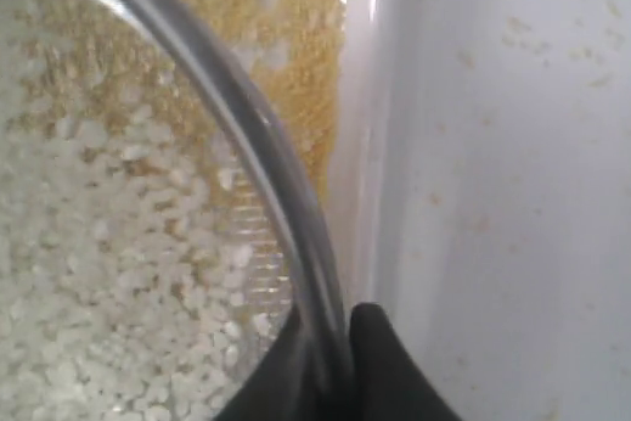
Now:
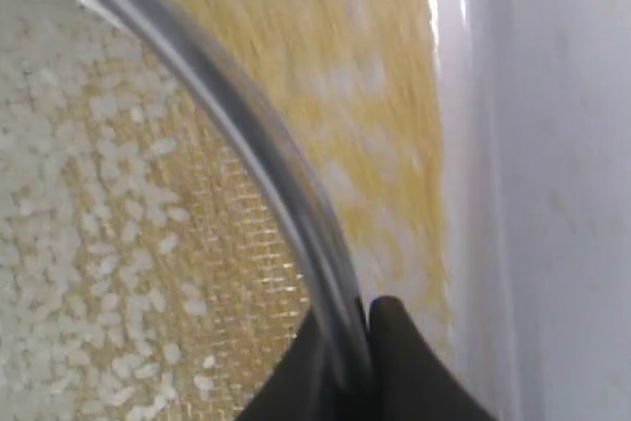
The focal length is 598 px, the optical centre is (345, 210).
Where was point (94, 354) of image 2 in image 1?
out of view
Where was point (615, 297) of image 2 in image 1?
[466, 293]
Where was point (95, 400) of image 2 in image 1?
out of view
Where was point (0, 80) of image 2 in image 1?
out of view
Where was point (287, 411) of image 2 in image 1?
on the gripper
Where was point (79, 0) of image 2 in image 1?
out of view
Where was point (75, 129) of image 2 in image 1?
out of view
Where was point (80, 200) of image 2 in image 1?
out of view
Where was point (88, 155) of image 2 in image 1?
out of view
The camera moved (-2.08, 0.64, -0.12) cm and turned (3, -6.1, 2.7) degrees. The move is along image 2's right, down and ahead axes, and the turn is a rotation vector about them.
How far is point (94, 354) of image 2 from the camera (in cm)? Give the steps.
In image 1: out of view, so can't triangulate
Depth: about 13.7 cm
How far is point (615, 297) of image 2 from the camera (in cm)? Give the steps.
In image 1: (466, 293)
Lens distortion: small
With the camera's turn undone = (466, 293) rotated by (-3, 6.1, -2.7) degrees = (540, 320)
Disparity in x = 540 - 615 = -75 px
Pixels from centre = 540 - 345 = 195 px
Depth = (focal length * move right - pixels from centre * move ahead) / disparity = (598 * (-2.08) - 195 * (-0.12)) / (-75) = (-1243.84 - (-23.4)) / (-75) = -1220.44 / (-75) = 16.3 cm
